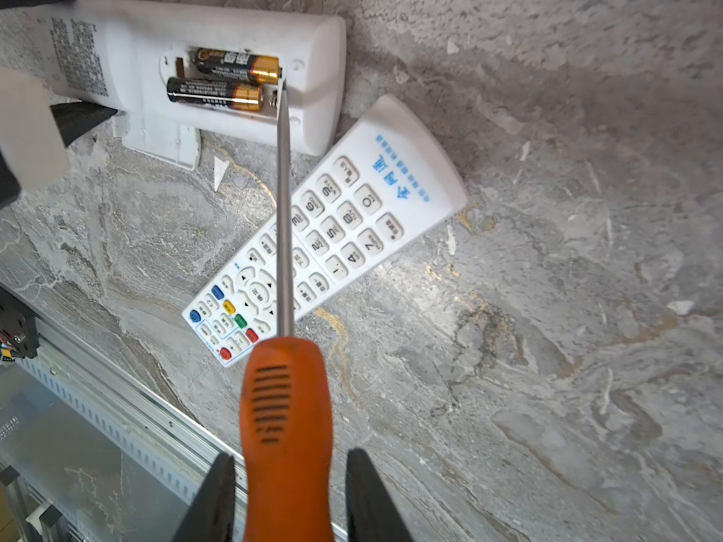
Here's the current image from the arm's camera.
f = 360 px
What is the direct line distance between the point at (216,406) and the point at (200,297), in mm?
Approx. 113 mm

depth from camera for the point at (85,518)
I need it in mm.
Approx. 516 mm

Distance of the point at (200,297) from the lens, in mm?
Approx. 210 mm

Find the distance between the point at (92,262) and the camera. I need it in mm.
Approx. 256 mm

